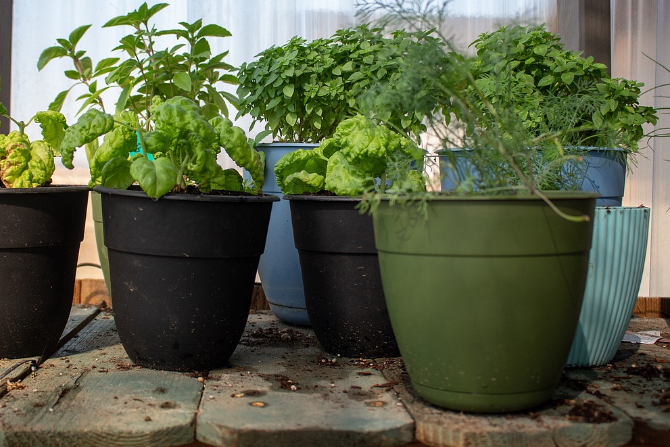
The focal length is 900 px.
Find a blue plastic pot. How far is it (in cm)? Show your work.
Location: (593, 172)
Opposite edges: (440, 166), (625, 175)
Apparent size = √((625 - 440)² + (175 - 166)²) = 185 px
Actual size ≈ 20.4 cm
Depth = focal length × actual size / apparent size = 900 × 20.4 / 185 = 99.2 cm
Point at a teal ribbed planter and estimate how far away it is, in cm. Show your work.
Location: (610, 283)
Opposite edges: (590, 366), (629, 207)
Apparent size = √((629 - 590)² + (366 - 207)²) = 164 px
Actual size ≈ 16.5 cm
Depth = focal length × actual size / apparent size = 900 × 16.5 / 164 = 90.5 cm
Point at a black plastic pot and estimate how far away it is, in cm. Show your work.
Location: (182, 274)
Opposite edges: (175, 368), (189, 195)
Apparent size = √((189 - 175)² + (368 - 195)²) = 174 px
Actual size ≈ 17.2 cm
Depth = focal length × actual size / apparent size = 900 × 17.2 / 174 = 89.0 cm
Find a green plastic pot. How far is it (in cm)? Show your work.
Location: (485, 294)
Opposite edges: (472, 411), (496, 198)
Apparent size = √((496 - 472)² + (411 - 198)²) = 214 px
Actual size ≈ 17.8 cm
Depth = focal length × actual size / apparent size = 900 × 17.8 / 214 = 74.9 cm
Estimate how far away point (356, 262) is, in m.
0.943
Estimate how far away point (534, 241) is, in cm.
73.3
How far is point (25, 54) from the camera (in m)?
1.405
